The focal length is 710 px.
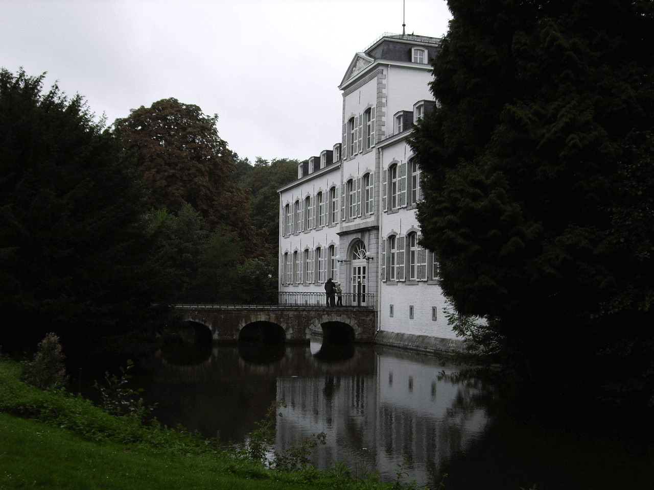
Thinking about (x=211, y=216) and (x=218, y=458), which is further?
(x=211, y=216)

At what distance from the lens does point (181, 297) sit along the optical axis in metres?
30.0

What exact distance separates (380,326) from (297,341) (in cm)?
388

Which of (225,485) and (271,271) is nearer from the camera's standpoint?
(225,485)

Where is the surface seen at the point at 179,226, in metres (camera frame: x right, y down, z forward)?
(-6.76, -0.85, 32.66)

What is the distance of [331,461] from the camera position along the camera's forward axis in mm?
8914

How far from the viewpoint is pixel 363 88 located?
33031 mm

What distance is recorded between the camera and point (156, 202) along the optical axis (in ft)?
122

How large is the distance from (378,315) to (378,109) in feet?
29.3

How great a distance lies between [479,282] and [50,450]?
675cm

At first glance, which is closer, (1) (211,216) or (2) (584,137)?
(2) (584,137)

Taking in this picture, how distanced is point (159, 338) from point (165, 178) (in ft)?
68.4

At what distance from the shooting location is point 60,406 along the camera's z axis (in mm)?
8492

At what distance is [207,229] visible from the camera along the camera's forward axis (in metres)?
38.8

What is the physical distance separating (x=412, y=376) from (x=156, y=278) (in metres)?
7.01

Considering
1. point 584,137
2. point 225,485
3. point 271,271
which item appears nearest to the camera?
point 225,485

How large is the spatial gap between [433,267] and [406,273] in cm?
242

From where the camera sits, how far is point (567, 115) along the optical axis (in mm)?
10961

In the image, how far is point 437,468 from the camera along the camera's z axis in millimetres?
8805

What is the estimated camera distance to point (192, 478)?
248 inches

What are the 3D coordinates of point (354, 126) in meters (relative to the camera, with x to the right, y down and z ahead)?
(1.30, -5.63, 33.88)

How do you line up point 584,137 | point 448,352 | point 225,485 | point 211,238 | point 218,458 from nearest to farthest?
1. point 225,485
2. point 218,458
3. point 584,137
4. point 448,352
5. point 211,238

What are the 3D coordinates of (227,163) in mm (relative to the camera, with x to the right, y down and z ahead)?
(-5544, -4547, 39844)
